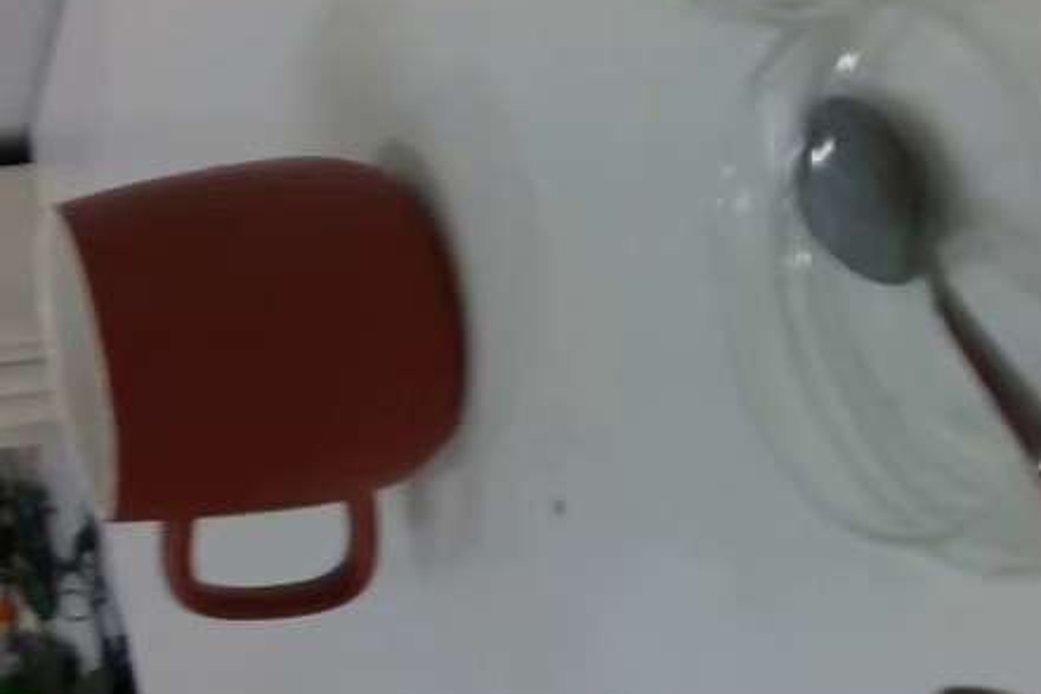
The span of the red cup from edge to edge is 11.1 cm.
